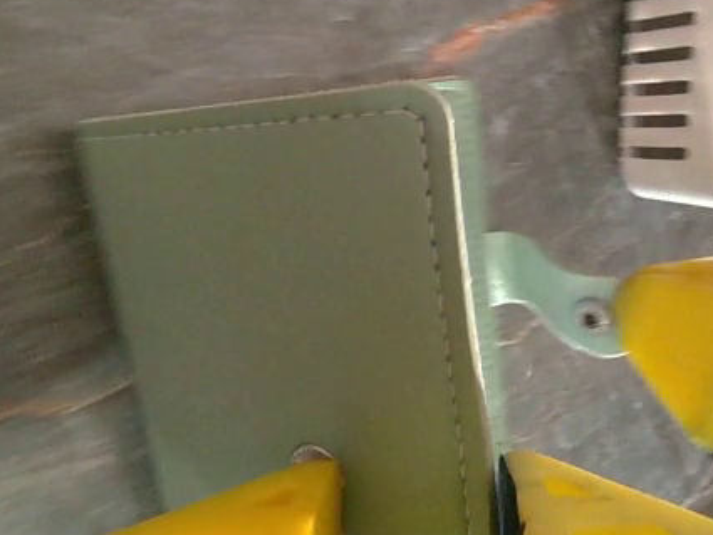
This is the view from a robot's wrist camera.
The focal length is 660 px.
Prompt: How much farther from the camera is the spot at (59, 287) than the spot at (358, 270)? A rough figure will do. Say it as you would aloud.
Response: thirty-nine millimetres

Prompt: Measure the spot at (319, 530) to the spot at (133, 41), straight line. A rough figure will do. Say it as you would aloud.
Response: ninety-two millimetres

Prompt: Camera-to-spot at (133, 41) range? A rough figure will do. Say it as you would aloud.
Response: one hundred twenty-one millimetres

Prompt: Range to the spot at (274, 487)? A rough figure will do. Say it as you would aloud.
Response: eighty-three millimetres

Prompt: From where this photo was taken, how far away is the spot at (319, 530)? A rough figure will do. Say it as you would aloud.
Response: seventy-three millimetres

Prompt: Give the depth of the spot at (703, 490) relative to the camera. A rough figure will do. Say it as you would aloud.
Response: two hundred seventy-five millimetres

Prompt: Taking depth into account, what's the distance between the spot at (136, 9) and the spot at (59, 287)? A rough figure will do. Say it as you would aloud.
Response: fifty-one millimetres

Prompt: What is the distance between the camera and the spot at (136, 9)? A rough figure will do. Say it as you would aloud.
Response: one hundred twenty-one millimetres

